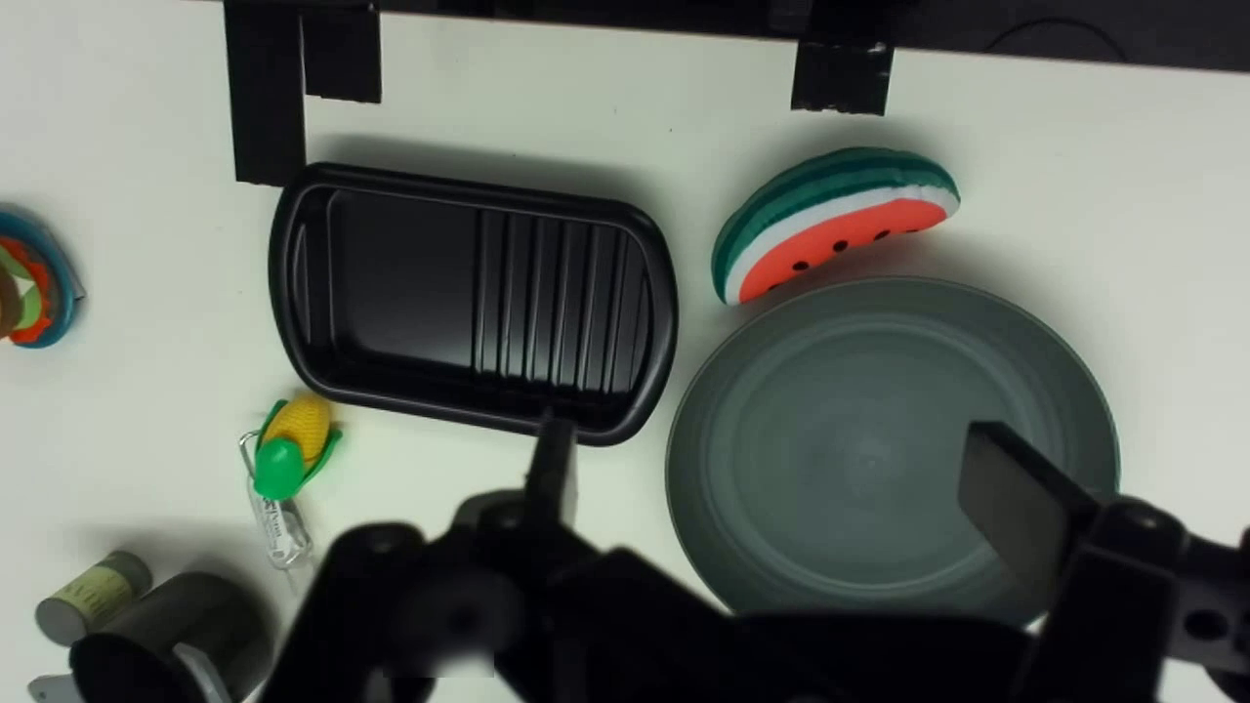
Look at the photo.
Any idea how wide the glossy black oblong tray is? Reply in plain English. Side to side, the width of the glossy black oblong tray is about 6.0 inches.
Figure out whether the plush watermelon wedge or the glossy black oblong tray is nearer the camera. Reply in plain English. Looking at the glossy black oblong tray and the plush watermelon wedge, the camera sits closer to the plush watermelon wedge.
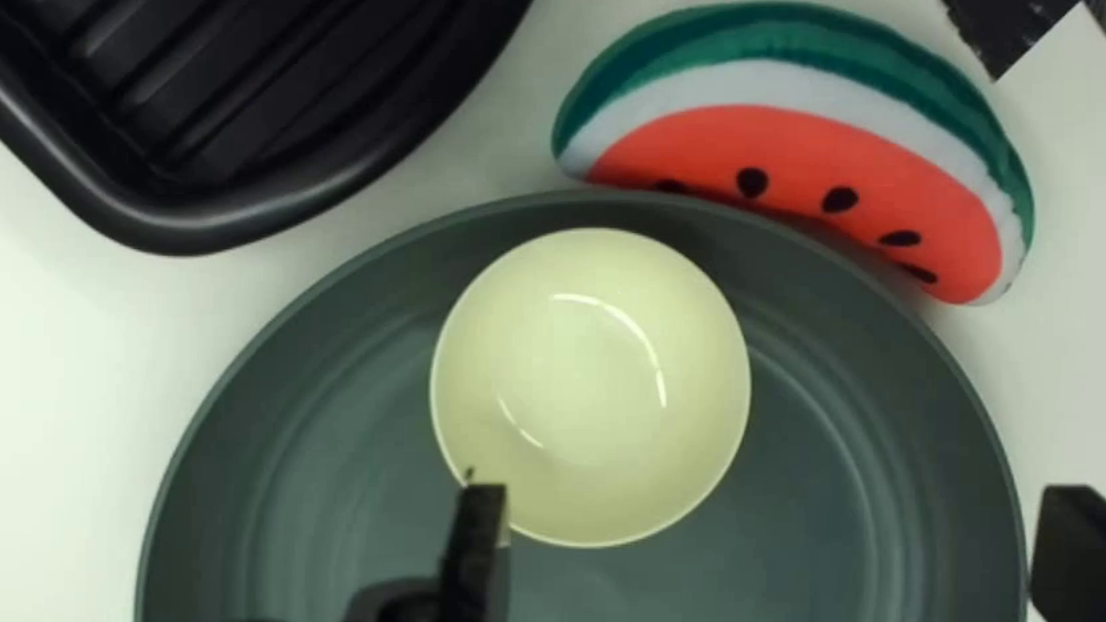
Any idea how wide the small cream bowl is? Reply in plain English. Side to side, the width of the small cream bowl is about 3.4 inches.
